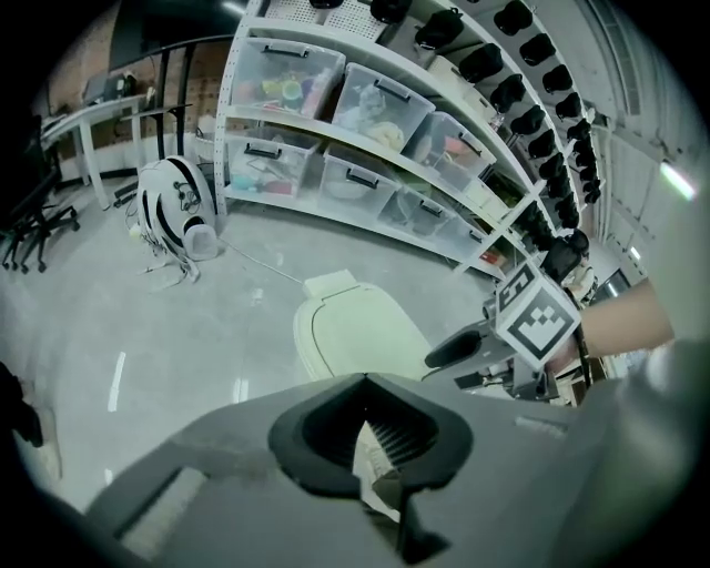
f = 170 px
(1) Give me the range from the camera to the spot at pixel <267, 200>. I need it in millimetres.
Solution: It's 801 mm away.
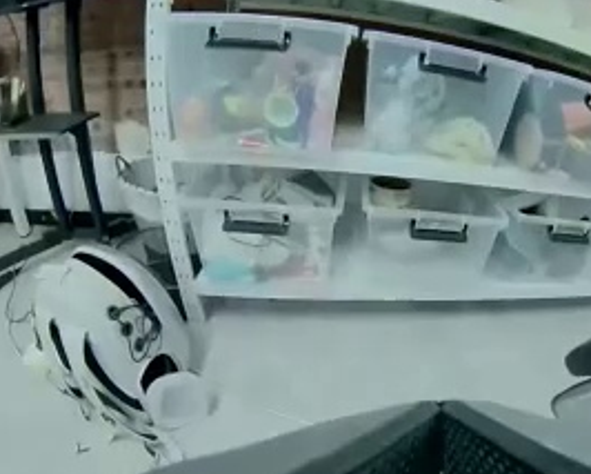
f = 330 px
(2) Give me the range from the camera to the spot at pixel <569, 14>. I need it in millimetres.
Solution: It's 577 mm away.
